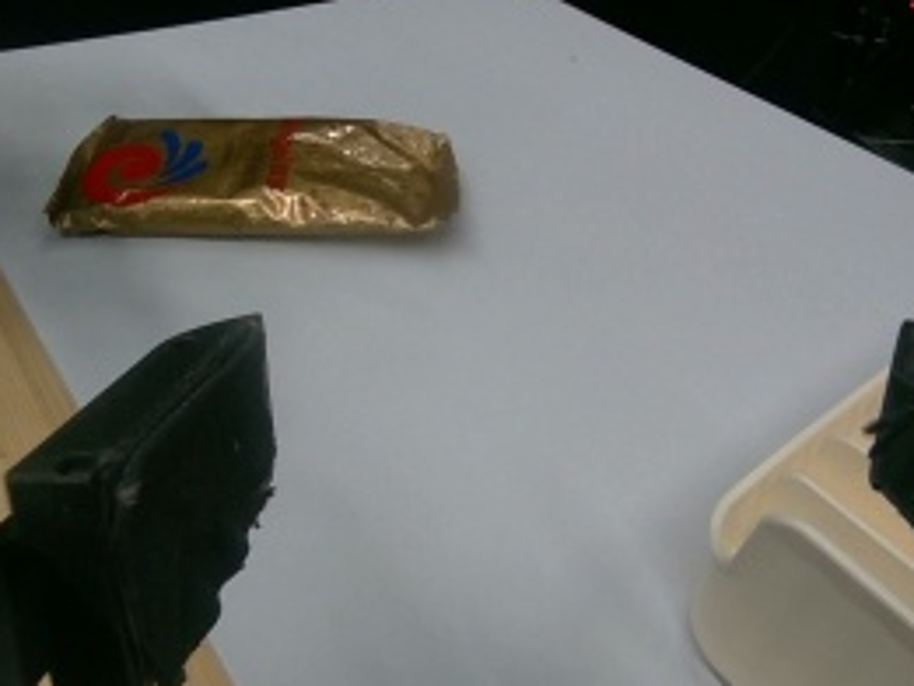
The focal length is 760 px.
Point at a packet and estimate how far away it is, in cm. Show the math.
Position in the image: (264, 176)
Edges: (61, 176), (457, 176)
Size in the image = 457 - 61 = 396 px
Actual size ≈ 19.7 cm
Distance = focal length · actual size / size in the image = 760 · 19.7 / 396 = 37.8 cm
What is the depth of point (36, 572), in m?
0.063
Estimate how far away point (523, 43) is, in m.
0.600
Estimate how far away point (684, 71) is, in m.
0.590
